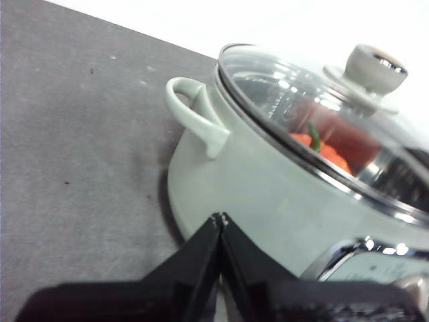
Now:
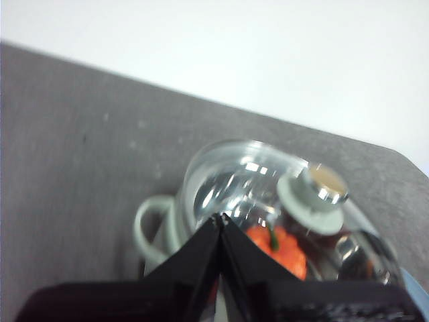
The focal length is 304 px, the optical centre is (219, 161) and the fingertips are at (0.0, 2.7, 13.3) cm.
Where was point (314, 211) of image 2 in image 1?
[369, 91]
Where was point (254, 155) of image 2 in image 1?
[284, 71]
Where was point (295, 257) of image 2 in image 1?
[337, 162]
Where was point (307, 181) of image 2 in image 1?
[365, 50]
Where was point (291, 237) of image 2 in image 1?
[329, 147]
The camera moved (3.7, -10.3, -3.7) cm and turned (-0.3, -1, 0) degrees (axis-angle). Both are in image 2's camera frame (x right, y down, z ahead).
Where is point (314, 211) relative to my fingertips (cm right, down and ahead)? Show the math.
In image 1: (369, 91)
Lens distortion: small
With the camera's turn undone = (369, 91) rotated by (0.3, 1, 0) degrees = (376, 89)
Disparity in y = 89 - 211 = -122 px
Pixels from centre = 89 - 161 = -72 px
Depth = (focal length * move down - pixels from centre * move ahead) / disparity = (304 * (-10.3) - (-72) * (-3.7)) / (-122) = (-3131.2 - 266.4) / (-122) = -3397.6 / (-122) = 27.8 cm
Right of the camera = (x - centre x) * depth / focal length = (314 - 219) * 27.8 / 304 = 8.7 cm
Down from the camera = (y - centre y) * depth / focal length = (211 - 161) * 27.8 / 304 = 4.6 cm
Offset = (right, down, depth) - fingertips = (8.7, 4.6, 27.8) - (0.0, 2.7, 13.3) = (8.7, 1.9, 14.5) cm
Between the fingers? no
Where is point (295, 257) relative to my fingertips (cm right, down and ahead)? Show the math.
In image 1: (337, 162)
Lens distortion: small
With the camera's turn undone = (337, 162) rotated by (0.3, 1, 0) degrees = (343, 160)
Disparity in y = 160 - 257 = -97 px
Pixels from centre = 160 - 161 = -1 px
Depth = (focal length * move down - pixels from centre * move ahead) / disparity = (304 * (-10.3) - (-1) * (-3.7)) / (-97) = (-3131.2 - 3.7) / (-97) = -3134.9 / (-97) = 32.3 cm
Right of the camera = (x - centre x) * depth / focal length = (295 - 219) * 32.3 / 304 = 8.1 cm
Down from the camera = (y - centre y) * depth / focal length = (257 - 161) * 32.3 / 304 = 10.2 cm
Offset = (right, down, depth) - fingertips = (8.1, 10.2, 32.3) - (0.0, 2.7, 13.3) = (8.1, 7.5, 19.0) cm
Between the fingers? no
